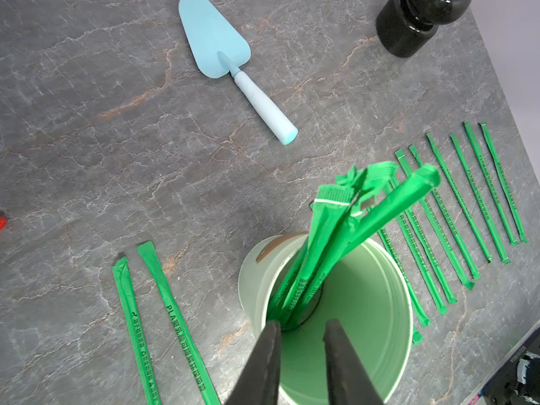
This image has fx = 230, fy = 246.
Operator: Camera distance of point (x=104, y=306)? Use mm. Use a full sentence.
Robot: The camera sees point (x=104, y=306) at a depth of 254 mm.
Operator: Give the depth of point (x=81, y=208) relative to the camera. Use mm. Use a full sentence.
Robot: In camera coordinates, point (x=81, y=208) has a depth of 263 mm.
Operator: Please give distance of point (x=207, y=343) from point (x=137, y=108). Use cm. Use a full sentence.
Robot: Measured point to point, point (x=207, y=343) and point (x=137, y=108) are 25.8 cm apart.
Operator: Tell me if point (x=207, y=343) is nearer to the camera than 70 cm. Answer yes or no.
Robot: yes
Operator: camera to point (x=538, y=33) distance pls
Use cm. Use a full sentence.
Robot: The range from the camera to point (x=538, y=33) is 38.0 cm.
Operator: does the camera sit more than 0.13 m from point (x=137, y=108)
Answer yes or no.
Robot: yes
